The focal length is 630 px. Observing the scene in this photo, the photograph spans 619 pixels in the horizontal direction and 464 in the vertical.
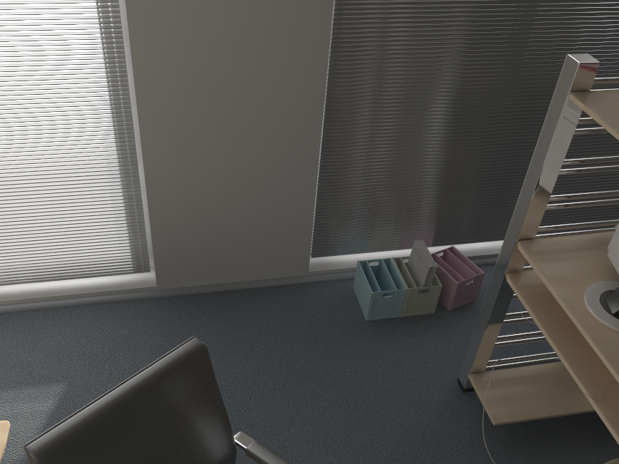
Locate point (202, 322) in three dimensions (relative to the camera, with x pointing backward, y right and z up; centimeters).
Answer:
(-311, -53, -45)

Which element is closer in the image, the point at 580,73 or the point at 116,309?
the point at 580,73

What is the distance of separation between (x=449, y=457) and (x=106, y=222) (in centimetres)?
187

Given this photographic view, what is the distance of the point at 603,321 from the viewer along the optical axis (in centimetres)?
201

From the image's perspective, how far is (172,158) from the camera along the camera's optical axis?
110 inches

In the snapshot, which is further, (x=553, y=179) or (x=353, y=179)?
(x=353, y=179)

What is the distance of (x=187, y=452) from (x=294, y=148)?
1.60 meters

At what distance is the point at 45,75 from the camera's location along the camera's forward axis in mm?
2522

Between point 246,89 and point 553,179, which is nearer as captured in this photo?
point 553,179

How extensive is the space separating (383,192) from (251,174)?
0.73 meters

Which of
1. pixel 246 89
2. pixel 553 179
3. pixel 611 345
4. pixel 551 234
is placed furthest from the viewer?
pixel 246 89

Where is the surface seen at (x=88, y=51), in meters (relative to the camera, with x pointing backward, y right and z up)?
(-2.49, -0.87, 0.71)

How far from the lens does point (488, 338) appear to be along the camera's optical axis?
267 centimetres

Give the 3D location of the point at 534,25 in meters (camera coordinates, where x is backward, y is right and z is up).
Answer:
(-2.86, 1.00, 0.92)

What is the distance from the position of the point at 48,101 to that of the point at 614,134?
6.84ft

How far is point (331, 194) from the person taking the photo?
3190 millimetres

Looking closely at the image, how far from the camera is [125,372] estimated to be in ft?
9.28

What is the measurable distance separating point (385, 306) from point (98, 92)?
1670 mm

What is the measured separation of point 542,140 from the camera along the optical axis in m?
2.14

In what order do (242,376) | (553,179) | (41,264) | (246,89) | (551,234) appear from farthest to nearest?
1. (41,264)
2. (242,376)
3. (246,89)
4. (551,234)
5. (553,179)

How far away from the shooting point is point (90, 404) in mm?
1455

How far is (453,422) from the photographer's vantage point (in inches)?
108

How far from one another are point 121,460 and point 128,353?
4.82 ft
